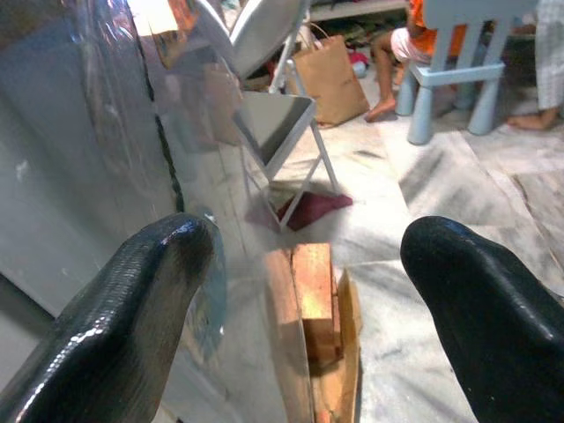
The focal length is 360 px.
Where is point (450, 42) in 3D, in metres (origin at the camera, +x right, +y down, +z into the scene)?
(0.528, -0.534, 1.131)

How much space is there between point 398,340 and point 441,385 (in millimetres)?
123

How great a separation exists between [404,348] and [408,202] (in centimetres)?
48.1

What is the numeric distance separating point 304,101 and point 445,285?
0.941m

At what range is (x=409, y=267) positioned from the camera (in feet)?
0.334

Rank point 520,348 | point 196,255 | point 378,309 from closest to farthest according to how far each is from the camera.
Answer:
1. point 520,348
2. point 196,255
3. point 378,309

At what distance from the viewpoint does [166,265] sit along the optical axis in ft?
0.241

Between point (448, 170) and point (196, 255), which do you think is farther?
point (448, 170)

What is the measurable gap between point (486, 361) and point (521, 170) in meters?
1.341

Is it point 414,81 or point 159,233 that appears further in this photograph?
point 414,81

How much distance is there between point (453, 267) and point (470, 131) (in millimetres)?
1471

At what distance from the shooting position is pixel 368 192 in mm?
1202

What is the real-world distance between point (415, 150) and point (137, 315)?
138.6 cm

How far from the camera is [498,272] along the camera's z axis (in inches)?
2.70

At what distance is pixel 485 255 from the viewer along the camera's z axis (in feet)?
0.239

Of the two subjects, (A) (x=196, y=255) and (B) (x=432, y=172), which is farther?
(B) (x=432, y=172)

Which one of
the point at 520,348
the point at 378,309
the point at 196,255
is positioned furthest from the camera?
the point at 378,309

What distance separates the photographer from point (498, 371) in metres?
0.066

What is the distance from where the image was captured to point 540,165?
1.181 m

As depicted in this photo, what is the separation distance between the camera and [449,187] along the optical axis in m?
1.164

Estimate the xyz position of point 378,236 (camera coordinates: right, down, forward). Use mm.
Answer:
(278, 75, 1061)

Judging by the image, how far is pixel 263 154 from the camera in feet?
2.683

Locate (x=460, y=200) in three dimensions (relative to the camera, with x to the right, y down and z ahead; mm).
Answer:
(550, -33, 1117)
